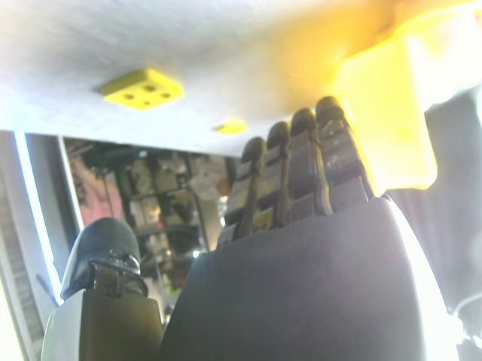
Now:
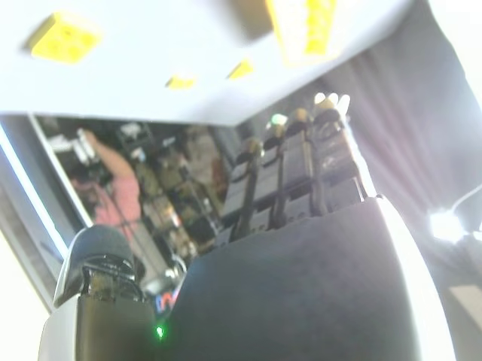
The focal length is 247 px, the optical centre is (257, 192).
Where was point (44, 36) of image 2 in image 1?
[138, 83]
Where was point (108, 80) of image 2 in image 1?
[168, 116]
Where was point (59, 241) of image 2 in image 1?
[46, 251]
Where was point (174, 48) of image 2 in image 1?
[245, 103]
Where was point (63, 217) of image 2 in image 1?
[57, 224]
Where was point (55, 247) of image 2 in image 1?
[40, 258]
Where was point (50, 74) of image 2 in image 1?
[117, 106]
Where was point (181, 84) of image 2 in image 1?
[230, 126]
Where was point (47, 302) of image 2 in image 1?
[18, 322]
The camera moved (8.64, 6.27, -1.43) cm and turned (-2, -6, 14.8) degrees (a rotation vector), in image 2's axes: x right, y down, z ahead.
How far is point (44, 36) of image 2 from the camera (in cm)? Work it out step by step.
Same point in image 1: (138, 83)
Lens distortion: too large to triangulate
Estimated depth ≈ 18.7 cm
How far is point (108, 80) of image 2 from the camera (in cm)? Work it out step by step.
Same point in image 1: (168, 116)
Lens distortion: small
Corrected for the turn = (168, 116) rotated by (2, 6, -14.8) degrees = (178, 131)
Shift in x = 178 − 108 = 70 px
Pixels from centre = 178 − 257 = -79 px
Depth = (focal length × move right − pixels from centre × move ahead) / shift = (247 × 8.64 − (-79) × (-1.43)) / 70 = (2134.08 − 112.97) / 70 = 2021.11 / 70 = 28.9 cm
